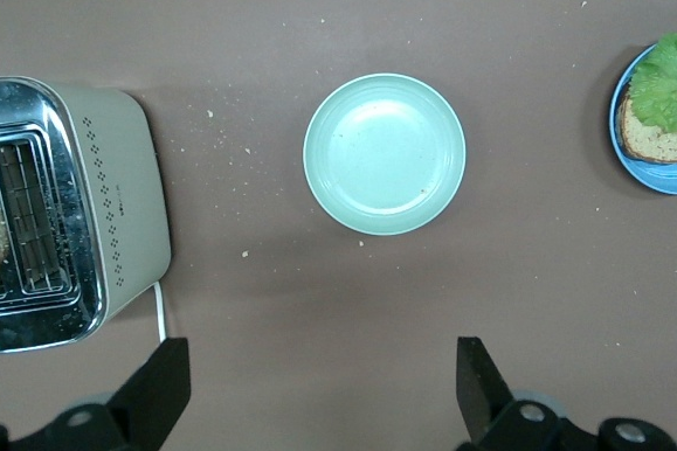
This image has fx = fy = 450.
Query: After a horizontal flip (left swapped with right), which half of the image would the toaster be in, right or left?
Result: Right
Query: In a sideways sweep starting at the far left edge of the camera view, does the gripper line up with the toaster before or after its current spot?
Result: Before
